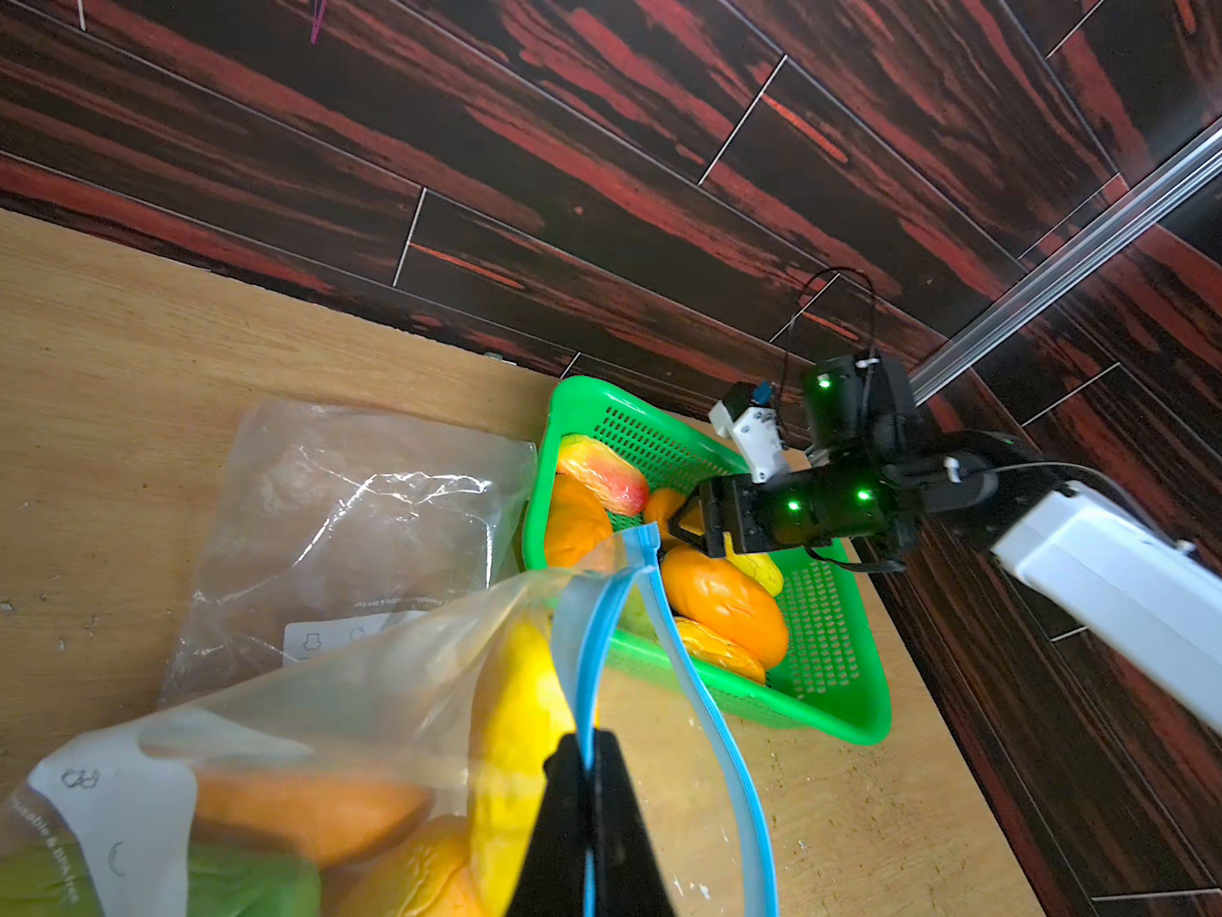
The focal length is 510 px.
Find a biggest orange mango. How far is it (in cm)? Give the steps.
Position in the image: (714, 594)
Opposite edges: (711, 629), (745, 574)
Apparent size = sqrt((745 - 711)^2 + (629 - 574)^2) = 65 px
Physical size: about 5.8 cm
Depth = focal length * physical size / apparent size = 510 * 5.8 / 65 = 45.5 cm
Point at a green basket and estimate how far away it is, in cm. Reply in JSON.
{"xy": [826, 689], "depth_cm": 48.8}
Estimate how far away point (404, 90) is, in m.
0.385
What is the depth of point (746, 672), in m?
0.458
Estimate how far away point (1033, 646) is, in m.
0.625
